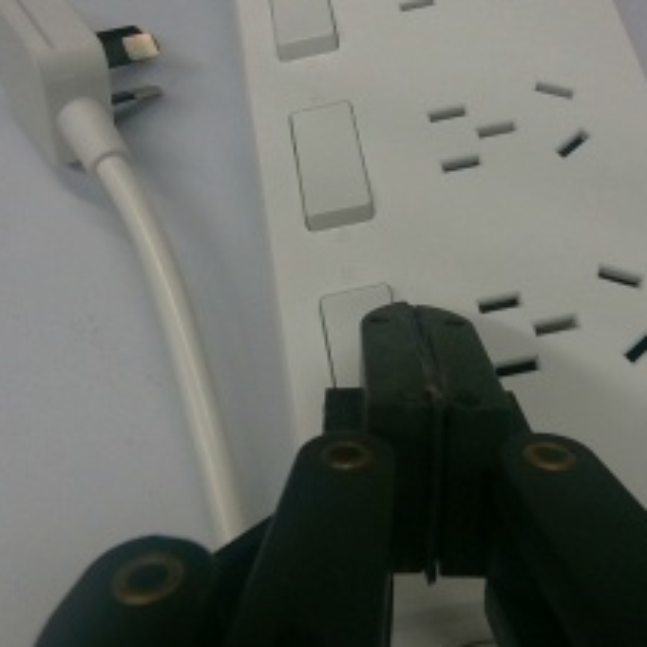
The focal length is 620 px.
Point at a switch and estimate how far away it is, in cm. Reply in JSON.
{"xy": [334, 195], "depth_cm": 12.5}
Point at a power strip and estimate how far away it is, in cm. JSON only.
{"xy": [477, 195], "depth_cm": 12.4}
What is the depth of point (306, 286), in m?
0.12
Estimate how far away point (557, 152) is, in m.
0.13
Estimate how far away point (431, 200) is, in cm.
12.5
